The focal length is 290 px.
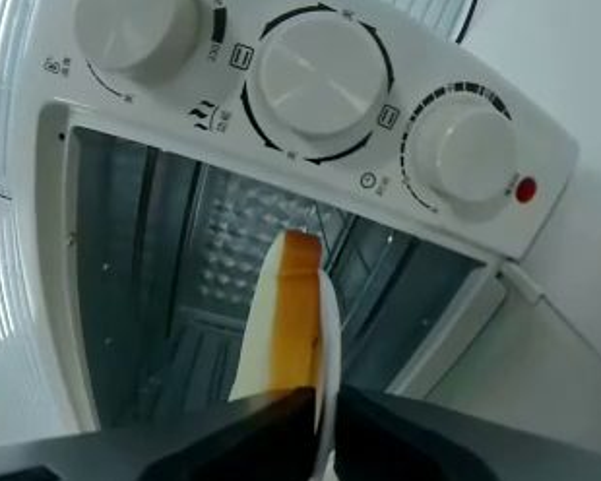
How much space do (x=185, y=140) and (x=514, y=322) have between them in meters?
0.18

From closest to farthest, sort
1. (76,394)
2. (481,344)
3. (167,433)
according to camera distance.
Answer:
(167,433) → (481,344) → (76,394)

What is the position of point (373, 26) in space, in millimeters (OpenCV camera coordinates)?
(24, -73, 85)

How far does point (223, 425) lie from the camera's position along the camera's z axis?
6.9cm

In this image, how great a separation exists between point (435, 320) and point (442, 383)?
0.172 feet

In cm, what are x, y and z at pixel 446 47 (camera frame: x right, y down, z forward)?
(5.3, -7.2, 9.0)

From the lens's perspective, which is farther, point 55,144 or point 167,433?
point 55,144

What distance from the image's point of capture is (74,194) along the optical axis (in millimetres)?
123

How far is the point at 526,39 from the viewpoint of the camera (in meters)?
0.17

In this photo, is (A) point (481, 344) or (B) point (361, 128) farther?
(A) point (481, 344)

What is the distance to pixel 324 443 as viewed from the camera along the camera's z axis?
97mm

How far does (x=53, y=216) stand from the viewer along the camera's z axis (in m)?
0.12

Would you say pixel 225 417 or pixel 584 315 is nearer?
pixel 225 417

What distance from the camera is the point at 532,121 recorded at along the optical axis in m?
0.10

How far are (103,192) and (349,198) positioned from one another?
133 millimetres

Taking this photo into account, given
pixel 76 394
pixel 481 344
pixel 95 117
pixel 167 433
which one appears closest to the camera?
pixel 167 433

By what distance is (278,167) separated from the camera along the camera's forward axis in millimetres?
106

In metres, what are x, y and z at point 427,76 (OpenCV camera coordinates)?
(0.046, -0.060, 0.094)

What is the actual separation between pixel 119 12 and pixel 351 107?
0.08m

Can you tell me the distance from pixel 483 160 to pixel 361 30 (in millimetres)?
63

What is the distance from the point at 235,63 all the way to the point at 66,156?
86 mm

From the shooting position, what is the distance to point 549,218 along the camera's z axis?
13.1 centimetres

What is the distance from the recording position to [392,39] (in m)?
0.09
